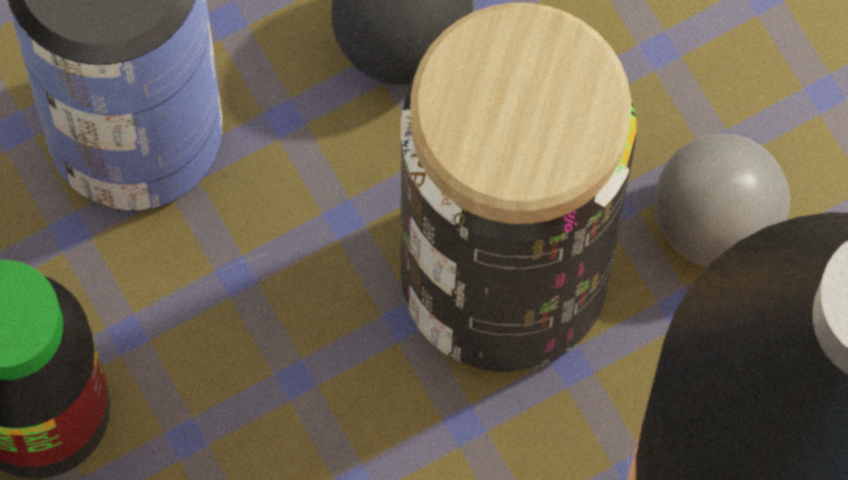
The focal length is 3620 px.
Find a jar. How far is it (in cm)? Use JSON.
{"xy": [513, 185], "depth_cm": 92.8}
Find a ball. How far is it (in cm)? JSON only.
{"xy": [718, 195], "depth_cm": 104.8}
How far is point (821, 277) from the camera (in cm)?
78.5
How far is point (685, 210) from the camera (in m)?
1.05
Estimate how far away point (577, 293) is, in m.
1.01
